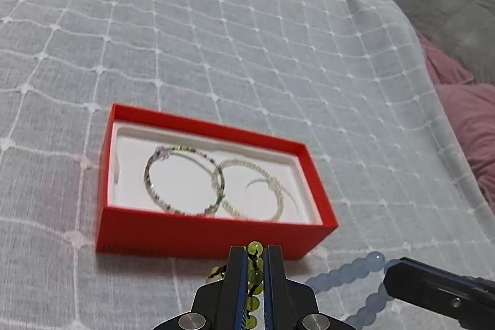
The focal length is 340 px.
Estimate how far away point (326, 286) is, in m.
0.282
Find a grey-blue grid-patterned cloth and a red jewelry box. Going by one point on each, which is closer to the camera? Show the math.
Grey-blue grid-patterned cloth: pixel (42, 9), depth ≈ 36.1 cm
Red jewelry box: pixel (125, 228), depth ≈ 19.3 cm
Depths: 19.3 < 36.1
Closer to the camera: red jewelry box
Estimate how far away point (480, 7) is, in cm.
104.7
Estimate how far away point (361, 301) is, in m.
0.287
